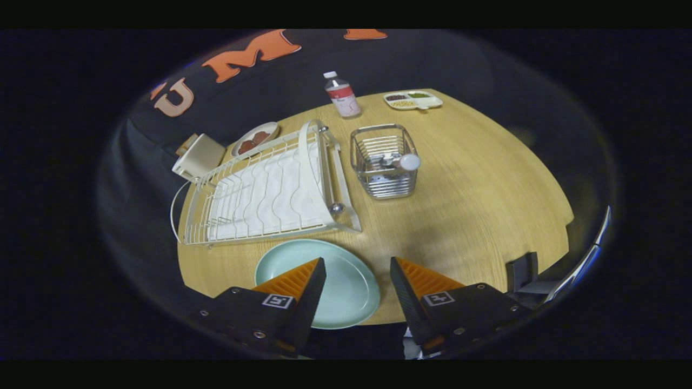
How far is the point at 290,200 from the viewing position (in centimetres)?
32.0

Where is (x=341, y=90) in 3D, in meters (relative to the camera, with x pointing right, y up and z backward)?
(-0.021, 0.295, -0.334)

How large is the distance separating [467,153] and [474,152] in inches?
0.72

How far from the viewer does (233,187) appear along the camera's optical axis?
0.404 metres

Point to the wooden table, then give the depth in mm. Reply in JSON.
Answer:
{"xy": [476, 205], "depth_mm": 227}

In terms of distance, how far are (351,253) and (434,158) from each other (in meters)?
0.234

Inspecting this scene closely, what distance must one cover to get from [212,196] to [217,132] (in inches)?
15.21

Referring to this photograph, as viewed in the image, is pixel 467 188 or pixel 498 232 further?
pixel 467 188

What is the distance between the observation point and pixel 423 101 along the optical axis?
1.200ft

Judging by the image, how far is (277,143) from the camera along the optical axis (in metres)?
0.354

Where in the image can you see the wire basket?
[384, 162]

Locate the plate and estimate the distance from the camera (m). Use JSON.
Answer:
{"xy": [346, 286], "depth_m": 0.221}

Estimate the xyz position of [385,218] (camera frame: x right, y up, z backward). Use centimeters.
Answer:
(5.1, -2.9, -25.8)

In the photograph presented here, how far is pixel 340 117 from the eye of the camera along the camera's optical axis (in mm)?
425

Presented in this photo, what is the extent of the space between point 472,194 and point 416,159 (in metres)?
0.136

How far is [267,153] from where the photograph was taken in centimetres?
42.3

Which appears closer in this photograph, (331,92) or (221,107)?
(331,92)

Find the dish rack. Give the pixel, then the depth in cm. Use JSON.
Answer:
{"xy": [265, 189], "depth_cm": 35.5}

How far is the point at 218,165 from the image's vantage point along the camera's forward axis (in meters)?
0.516

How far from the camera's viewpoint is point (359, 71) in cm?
45.5

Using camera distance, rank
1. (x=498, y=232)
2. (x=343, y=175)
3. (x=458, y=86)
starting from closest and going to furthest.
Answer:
(x=498, y=232) < (x=343, y=175) < (x=458, y=86)
